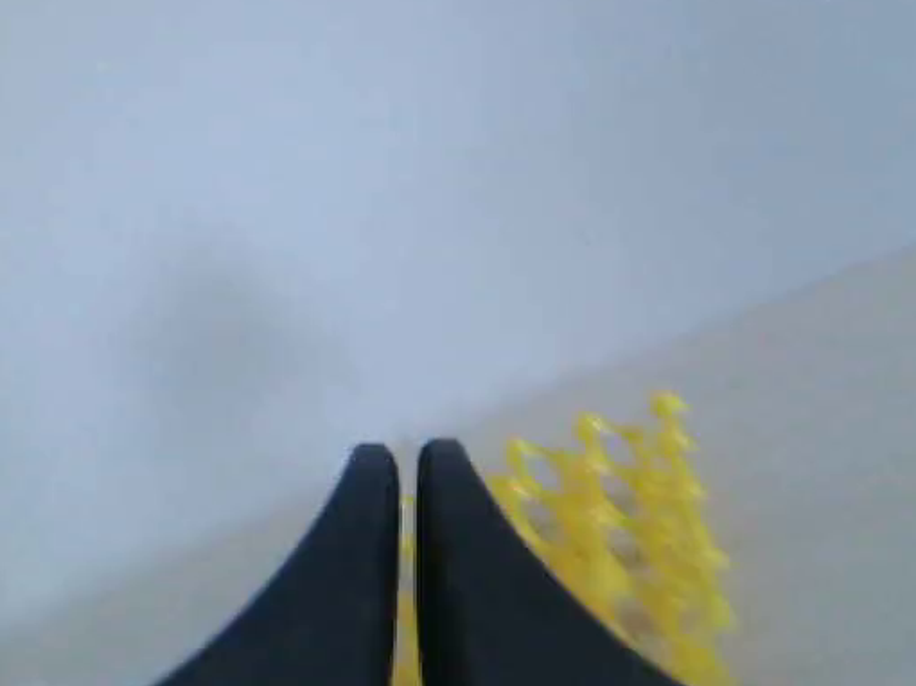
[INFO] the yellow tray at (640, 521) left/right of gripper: right
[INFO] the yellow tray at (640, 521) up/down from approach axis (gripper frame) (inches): 9.1 down
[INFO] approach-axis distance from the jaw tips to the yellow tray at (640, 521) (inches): 12.1
